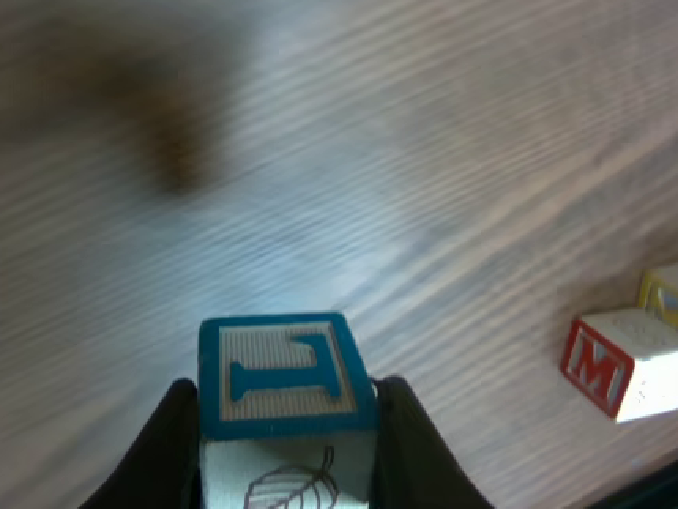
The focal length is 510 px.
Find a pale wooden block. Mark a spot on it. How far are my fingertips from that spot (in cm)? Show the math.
Where the fingertips would meet: at (276, 407), depth ≈ 9.5 cm
Pale wooden block: at (631, 360), depth ≈ 18.6 cm
Forward = object depth - fingertip depth = 18.6 - 9.5 = 9.1 cm
Right of the fingertips ≈ 12.9 cm
Down from the fingertips ≈ 1.5 cm
Straight-line distance = √(forward² + right² + down²) = √(9.1² + 12.9² + 1.5²) = 15.9 cm
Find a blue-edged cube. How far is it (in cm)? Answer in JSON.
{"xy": [287, 401], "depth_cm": 8.6}
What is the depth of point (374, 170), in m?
0.16
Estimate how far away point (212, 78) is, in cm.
13.8
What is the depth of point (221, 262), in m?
0.16
